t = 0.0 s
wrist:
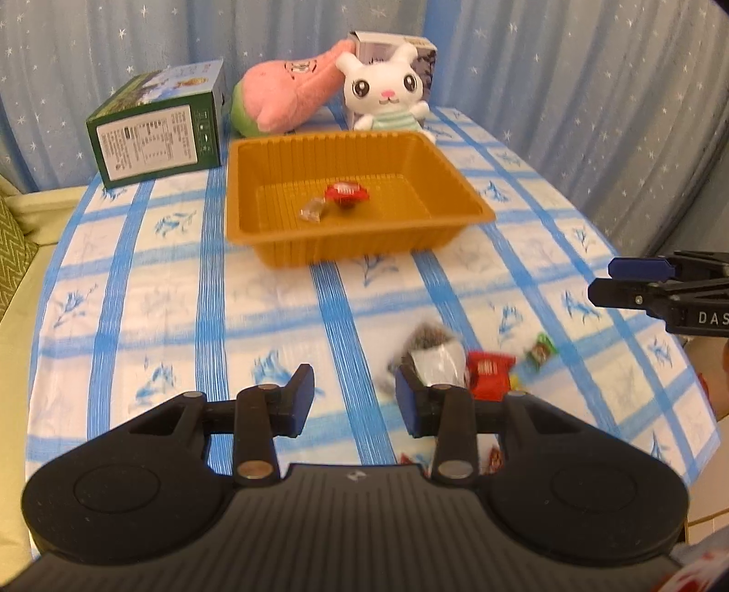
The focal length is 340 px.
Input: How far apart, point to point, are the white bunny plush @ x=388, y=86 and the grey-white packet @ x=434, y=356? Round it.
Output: Approximately 39 cm.
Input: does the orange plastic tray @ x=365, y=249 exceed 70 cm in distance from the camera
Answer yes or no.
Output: No.
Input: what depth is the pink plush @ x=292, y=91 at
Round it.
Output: Approximately 47 cm.
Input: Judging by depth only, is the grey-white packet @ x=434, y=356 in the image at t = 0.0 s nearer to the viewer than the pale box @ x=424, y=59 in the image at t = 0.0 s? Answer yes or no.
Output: Yes.
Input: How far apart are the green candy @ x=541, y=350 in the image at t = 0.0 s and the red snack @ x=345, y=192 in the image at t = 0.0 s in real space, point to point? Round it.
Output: Approximately 28 cm.
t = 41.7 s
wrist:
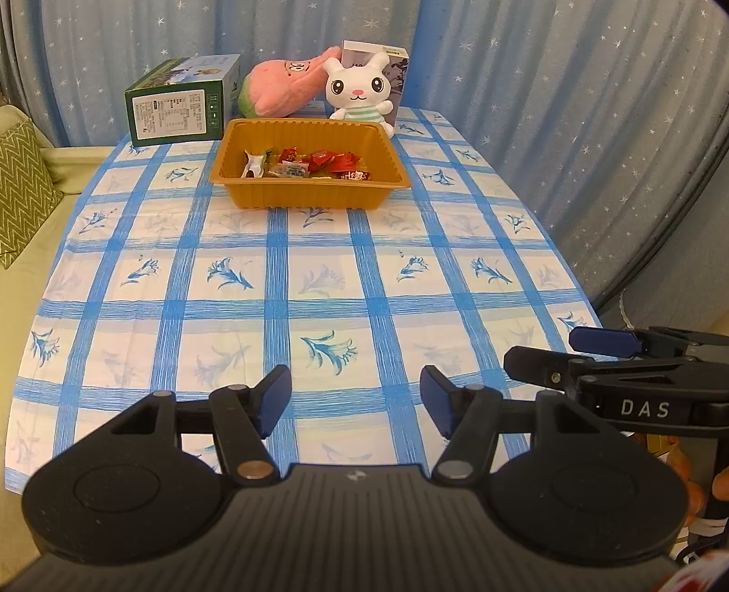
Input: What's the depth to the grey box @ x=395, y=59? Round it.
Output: Approximately 56 cm.
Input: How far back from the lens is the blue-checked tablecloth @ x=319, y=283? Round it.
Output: Approximately 41 cm.
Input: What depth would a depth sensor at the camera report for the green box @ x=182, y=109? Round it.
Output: Approximately 50 cm.
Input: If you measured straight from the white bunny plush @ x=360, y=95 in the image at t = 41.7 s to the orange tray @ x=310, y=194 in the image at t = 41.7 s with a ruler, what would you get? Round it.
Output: Approximately 26 cm.
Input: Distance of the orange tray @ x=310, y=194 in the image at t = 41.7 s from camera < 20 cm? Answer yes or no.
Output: No.
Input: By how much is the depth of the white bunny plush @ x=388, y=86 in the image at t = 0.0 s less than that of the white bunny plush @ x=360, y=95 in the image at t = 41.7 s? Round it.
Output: 12 cm.
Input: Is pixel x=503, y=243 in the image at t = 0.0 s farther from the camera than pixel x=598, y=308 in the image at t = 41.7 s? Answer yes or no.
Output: No.
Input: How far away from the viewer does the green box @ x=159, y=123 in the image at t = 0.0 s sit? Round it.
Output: Approximately 37 cm.
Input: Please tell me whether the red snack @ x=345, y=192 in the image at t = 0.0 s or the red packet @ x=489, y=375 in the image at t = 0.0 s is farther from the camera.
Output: The red snack.
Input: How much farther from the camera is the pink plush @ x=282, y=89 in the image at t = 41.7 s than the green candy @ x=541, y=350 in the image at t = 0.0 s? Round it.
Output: 27 cm.
